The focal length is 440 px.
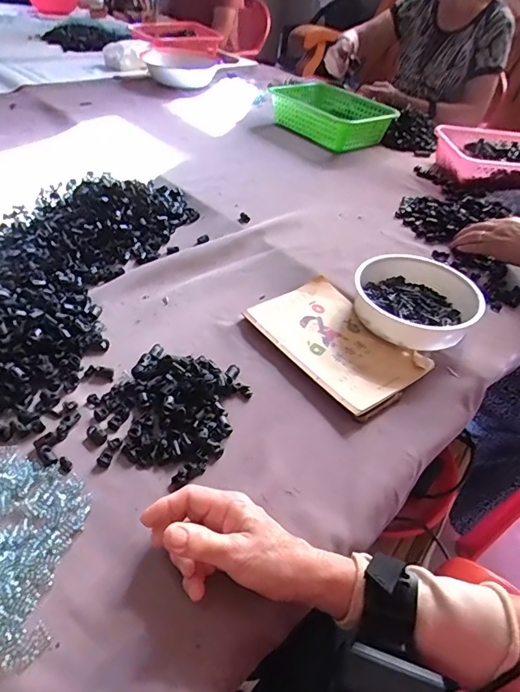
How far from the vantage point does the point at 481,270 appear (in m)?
0.730

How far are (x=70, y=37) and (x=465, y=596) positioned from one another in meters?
1.969

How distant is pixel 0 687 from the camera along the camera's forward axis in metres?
0.291

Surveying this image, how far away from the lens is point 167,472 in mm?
416

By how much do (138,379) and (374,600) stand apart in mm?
318

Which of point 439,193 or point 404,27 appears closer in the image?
point 439,193

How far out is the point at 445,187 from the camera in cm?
96.8

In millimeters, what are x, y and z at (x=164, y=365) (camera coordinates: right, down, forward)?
(-108, 22, 498)

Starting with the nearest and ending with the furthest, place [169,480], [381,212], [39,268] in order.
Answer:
1. [169,480]
2. [39,268]
3. [381,212]

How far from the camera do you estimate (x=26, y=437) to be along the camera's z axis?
42.7cm

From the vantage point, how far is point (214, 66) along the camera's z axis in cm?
133.5

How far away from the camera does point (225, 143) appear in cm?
98.4

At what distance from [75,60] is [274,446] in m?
1.528

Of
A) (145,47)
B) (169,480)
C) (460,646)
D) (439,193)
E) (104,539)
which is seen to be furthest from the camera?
(145,47)

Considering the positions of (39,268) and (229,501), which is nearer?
(229,501)

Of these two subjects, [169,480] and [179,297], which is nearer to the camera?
[169,480]

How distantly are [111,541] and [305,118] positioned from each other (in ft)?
3.392

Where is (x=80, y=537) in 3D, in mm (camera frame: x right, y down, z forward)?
(-149, 159, 365)

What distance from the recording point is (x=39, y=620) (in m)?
0.320

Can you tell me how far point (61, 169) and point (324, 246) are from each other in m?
0.545

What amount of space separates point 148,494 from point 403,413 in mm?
288

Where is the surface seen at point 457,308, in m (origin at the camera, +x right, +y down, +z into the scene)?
(0.277, -0.053, 0.617)

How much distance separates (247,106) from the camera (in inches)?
49.40
